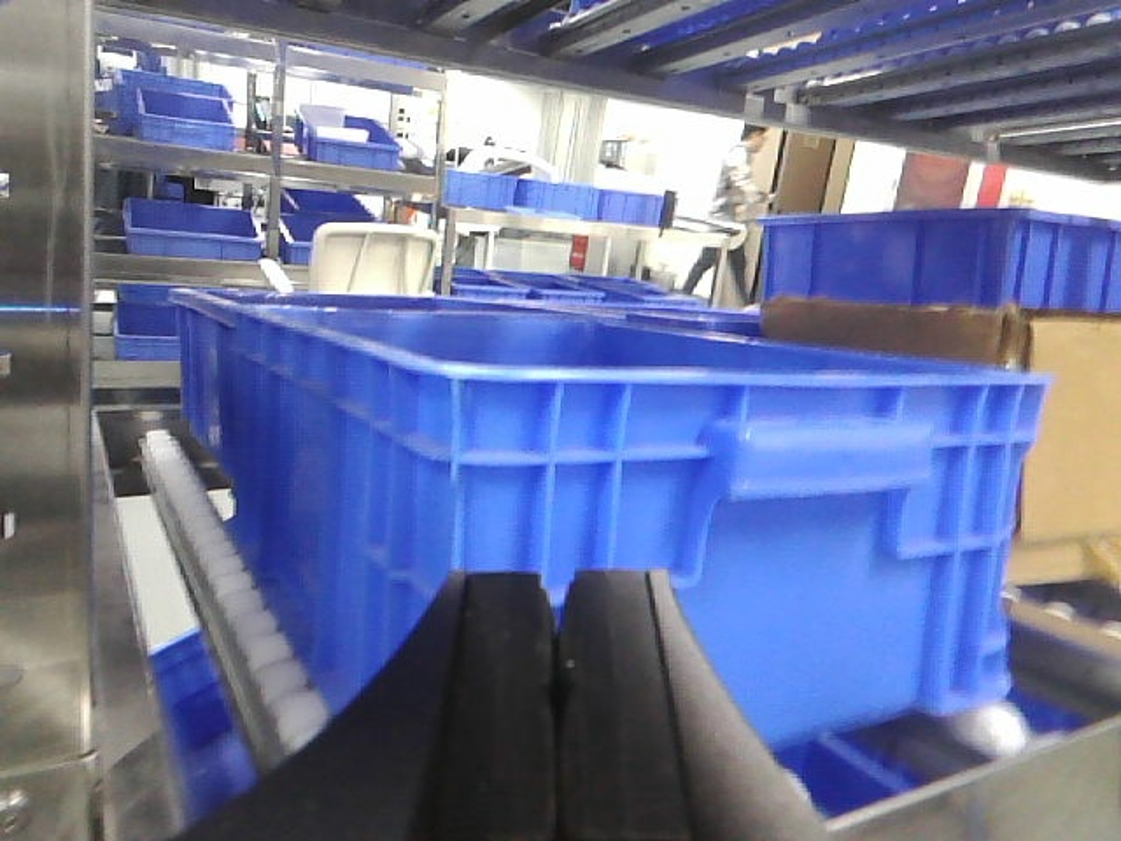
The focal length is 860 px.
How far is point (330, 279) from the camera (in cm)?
257.7
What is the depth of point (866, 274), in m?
1.308
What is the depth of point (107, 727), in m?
0.327
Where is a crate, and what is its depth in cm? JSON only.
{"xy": [824, 494], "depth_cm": 36.0}
